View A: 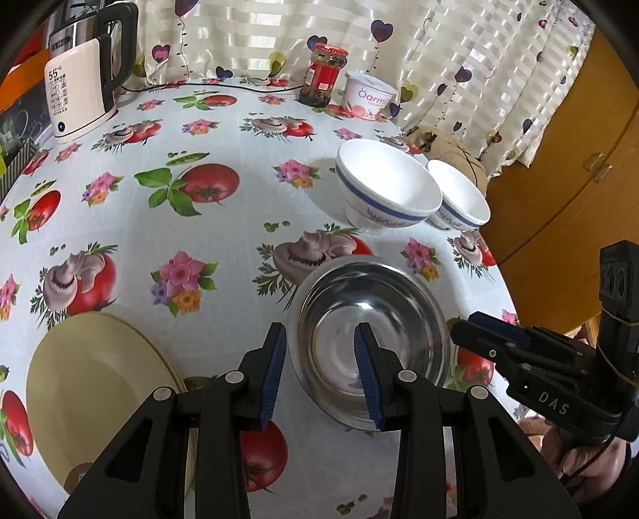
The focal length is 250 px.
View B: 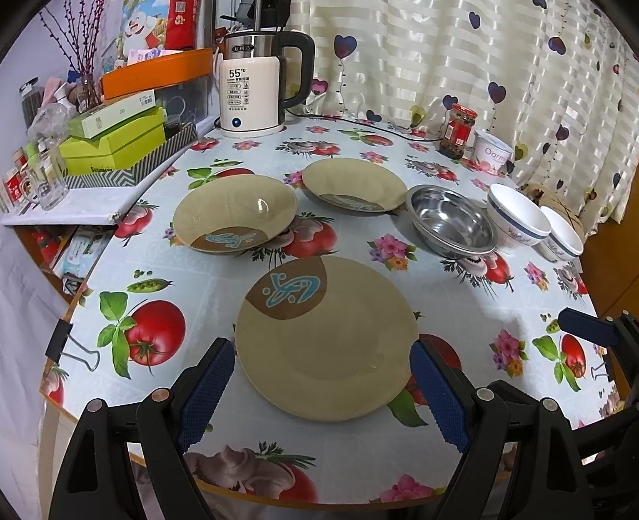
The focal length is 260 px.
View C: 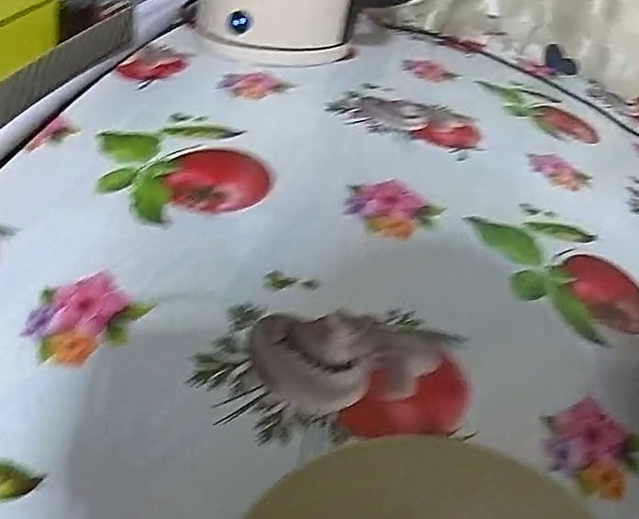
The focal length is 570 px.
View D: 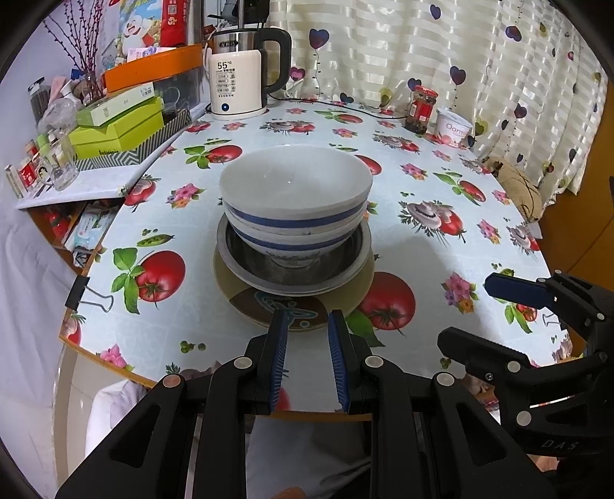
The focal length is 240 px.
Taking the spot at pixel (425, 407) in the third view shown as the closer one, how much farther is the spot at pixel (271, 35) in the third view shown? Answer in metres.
0.221 m.
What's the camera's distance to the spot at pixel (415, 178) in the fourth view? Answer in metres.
0.376 m.
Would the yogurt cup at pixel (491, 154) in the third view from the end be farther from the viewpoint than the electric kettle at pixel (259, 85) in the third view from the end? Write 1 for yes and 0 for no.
1
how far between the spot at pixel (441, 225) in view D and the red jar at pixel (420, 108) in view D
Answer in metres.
0.393 m.
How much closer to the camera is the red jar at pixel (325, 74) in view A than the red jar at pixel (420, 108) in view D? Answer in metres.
0.115 m.
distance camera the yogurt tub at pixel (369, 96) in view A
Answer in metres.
0.397 m.
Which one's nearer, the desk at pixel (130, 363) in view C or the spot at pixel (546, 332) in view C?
The desk at pixel (130, 363) in view C.
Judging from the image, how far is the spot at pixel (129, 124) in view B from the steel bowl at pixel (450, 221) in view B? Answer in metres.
0.557 m.
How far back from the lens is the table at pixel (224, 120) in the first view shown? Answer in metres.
0.312 m.
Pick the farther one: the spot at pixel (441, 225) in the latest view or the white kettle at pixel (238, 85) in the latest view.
The white kettle at pixel (238, 85) in the latest view.
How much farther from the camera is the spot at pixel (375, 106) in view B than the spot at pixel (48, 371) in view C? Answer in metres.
0.370 m.
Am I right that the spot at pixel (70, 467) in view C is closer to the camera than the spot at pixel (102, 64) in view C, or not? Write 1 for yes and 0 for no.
1
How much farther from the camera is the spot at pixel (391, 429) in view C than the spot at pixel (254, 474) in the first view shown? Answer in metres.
0.102 m.
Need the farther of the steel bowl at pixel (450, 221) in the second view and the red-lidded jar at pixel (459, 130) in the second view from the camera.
The red-lidded jar.
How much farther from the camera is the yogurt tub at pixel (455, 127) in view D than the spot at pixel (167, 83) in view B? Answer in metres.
0.072 m.
